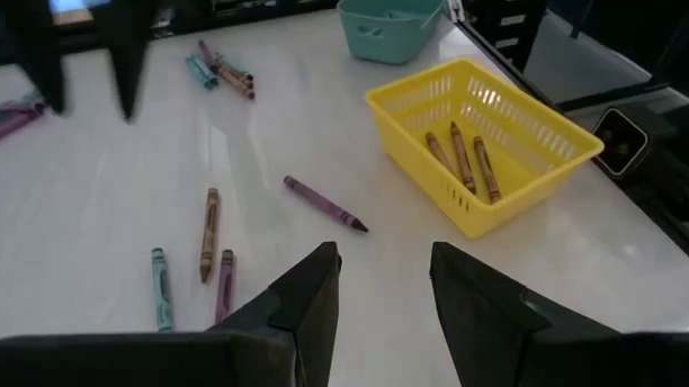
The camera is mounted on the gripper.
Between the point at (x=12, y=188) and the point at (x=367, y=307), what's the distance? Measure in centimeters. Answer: Around 35.5 cm, point to point.
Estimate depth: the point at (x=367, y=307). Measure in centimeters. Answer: Depth: 24.1 cm.
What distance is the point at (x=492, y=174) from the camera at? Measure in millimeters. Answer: Depth: 307 mm.
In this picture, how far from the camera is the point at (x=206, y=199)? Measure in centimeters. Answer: Depth: 32.3 cm.
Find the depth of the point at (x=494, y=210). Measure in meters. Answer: Its depth is about 0.227 m.
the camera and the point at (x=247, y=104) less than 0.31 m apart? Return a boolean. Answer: False
